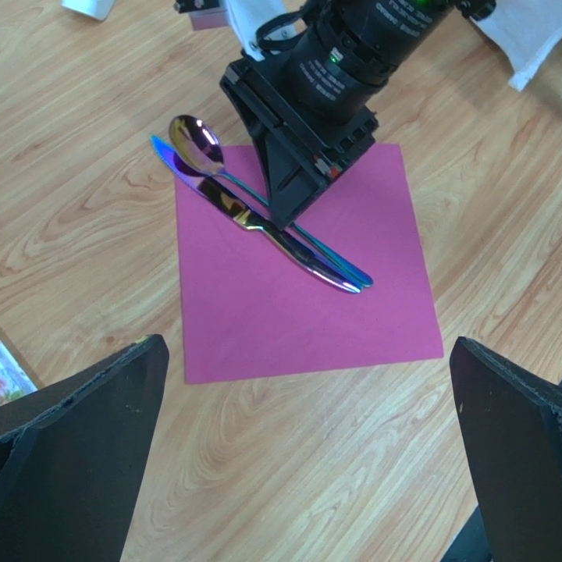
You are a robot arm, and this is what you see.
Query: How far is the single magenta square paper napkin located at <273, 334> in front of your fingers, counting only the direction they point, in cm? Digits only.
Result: 14.0
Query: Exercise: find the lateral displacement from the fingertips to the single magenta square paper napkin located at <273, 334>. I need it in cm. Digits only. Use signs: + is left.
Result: 2.9
